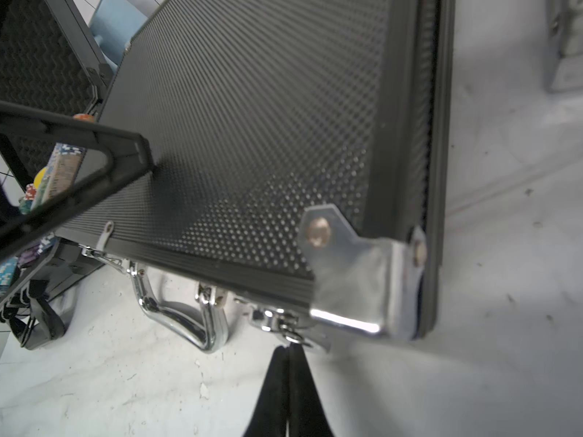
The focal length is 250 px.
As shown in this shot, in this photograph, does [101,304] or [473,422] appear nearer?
[473,422]

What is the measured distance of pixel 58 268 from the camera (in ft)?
0.863

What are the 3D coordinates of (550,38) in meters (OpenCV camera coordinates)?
(0.094, -0.061, 0.089)

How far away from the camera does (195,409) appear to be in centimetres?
14.1

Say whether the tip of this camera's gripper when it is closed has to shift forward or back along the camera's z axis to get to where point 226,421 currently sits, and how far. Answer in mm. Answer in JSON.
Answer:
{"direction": "forward", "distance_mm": 31}

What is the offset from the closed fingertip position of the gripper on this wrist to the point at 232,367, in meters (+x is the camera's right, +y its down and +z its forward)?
(-0.033, 0.026, 0.039)

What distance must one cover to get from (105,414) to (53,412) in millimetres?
125

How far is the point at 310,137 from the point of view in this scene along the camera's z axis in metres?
0.067

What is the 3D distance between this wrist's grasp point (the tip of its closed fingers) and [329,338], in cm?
2.0

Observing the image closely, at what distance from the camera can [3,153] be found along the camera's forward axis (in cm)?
46.8

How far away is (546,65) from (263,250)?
11.8 cm

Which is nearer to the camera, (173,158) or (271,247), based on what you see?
(271,247)

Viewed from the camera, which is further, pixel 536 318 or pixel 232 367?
pixel 232 367

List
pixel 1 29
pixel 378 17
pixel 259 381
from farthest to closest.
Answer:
pixel 1 29
pixel 259 381
pixel 378 17

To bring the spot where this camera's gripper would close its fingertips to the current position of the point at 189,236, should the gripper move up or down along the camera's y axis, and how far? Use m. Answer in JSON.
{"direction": "up", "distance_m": 0.044}

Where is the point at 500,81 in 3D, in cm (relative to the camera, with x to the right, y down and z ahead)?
(8.2, -5.0, 9.6)

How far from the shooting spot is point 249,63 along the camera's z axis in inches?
3.84

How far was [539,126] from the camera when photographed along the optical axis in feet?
0.278

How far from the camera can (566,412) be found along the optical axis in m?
0.065

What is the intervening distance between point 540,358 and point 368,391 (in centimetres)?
5.3

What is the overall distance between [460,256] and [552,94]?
0.061 m

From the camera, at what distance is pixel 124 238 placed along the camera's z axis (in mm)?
118

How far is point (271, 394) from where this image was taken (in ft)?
0.225

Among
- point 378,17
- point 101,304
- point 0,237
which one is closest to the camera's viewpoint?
point 378,17

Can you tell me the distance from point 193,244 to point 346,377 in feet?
0.254

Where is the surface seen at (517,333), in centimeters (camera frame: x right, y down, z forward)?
(6.8, 3.2, 7.4)

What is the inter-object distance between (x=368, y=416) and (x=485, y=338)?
0.048 metres
